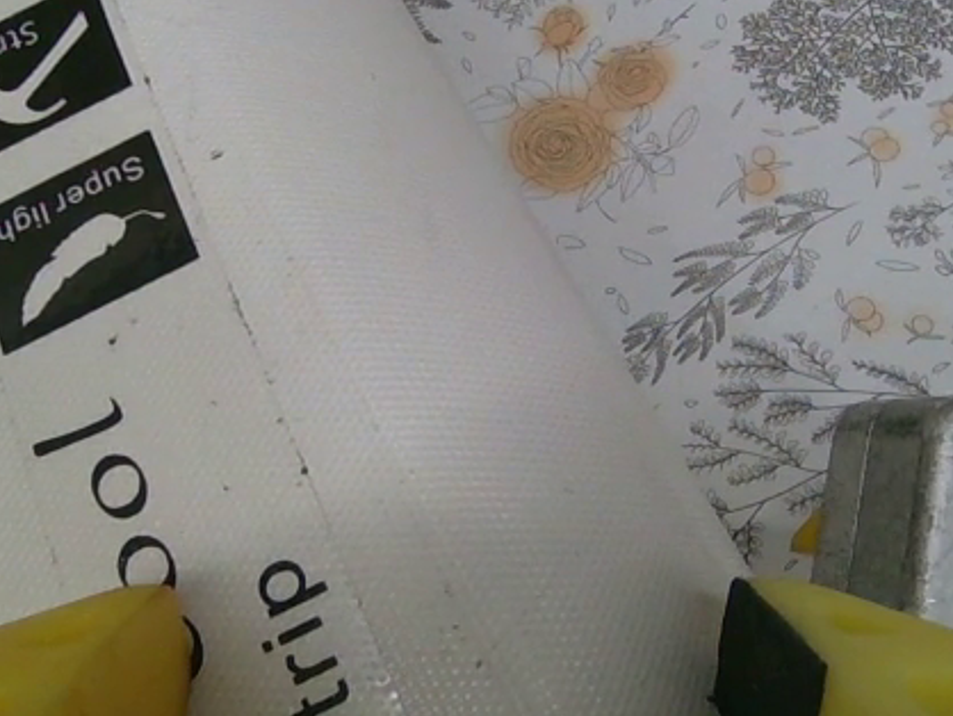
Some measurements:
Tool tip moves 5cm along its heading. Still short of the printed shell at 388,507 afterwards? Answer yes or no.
No.
